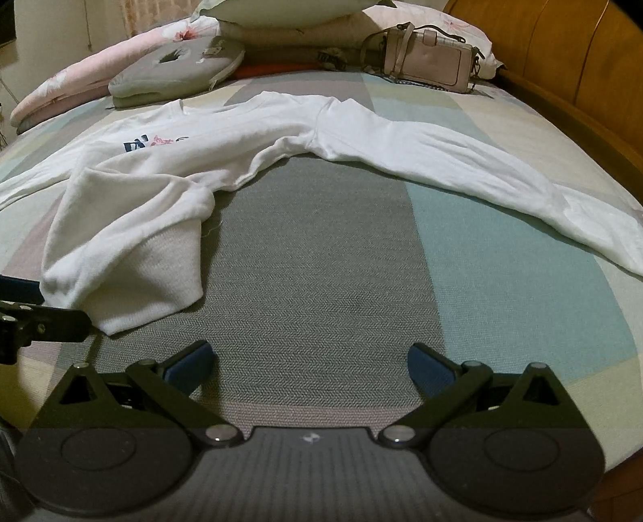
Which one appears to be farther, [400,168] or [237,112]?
[237,112]

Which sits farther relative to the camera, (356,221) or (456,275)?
(356,221)

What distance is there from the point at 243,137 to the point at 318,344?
197 millimetres

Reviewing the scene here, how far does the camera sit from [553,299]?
0.17 metres

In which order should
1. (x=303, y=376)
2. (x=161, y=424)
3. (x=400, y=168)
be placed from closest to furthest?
(x=161, y=424) → (x=303, y=376) → (x=400, y=168)

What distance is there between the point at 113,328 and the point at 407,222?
0.21 meters

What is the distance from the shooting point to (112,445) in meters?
0.04

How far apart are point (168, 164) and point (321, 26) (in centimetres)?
67.8

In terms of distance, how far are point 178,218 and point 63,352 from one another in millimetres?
121

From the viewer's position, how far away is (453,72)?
53.4 centimetres

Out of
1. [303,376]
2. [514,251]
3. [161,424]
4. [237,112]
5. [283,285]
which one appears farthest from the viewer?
[237,112]

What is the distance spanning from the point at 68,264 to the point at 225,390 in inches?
4.57

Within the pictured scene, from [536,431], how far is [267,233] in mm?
192

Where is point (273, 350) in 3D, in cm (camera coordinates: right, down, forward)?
(-2.4, 4.5, 14.7)

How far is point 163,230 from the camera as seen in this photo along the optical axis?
0.513 ft

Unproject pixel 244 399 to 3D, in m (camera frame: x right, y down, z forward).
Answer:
(-0.036, 0.065, 0.128)

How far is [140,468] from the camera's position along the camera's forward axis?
0.122ft

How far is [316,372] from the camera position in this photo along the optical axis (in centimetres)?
13.9

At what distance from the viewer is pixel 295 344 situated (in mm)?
149

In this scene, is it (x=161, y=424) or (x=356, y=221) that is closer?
(x=161, y=424)

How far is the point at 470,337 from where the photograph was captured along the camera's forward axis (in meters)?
0.15

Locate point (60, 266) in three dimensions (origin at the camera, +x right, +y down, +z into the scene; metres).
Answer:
(-0.152, 0.001, 0.127)

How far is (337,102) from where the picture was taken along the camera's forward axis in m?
0.38
